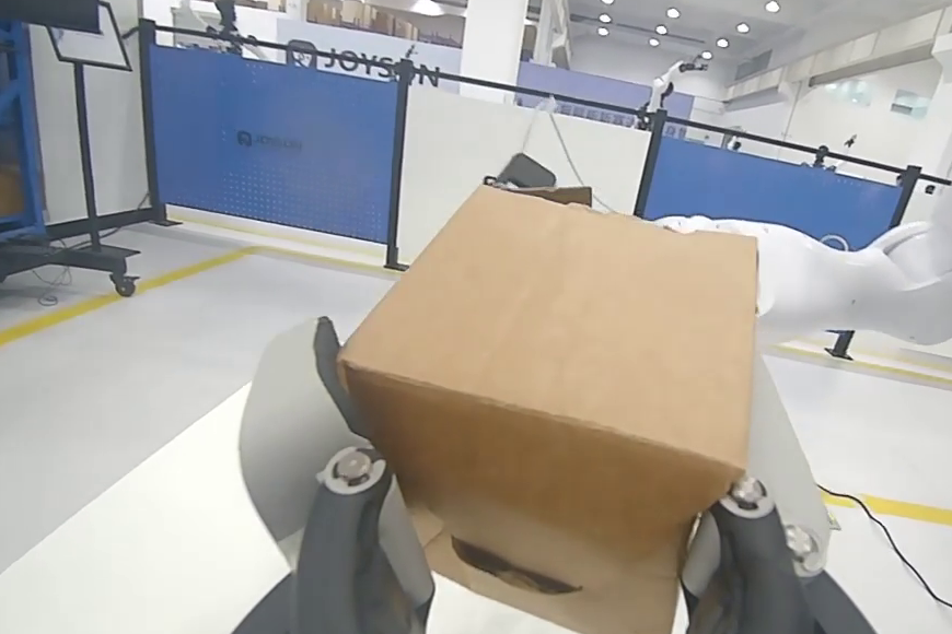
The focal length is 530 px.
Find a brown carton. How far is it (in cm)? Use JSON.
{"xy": [553, 380], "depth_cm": 9.2}
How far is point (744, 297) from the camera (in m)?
0.112
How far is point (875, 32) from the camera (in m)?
5.314
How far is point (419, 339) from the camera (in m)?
0.098
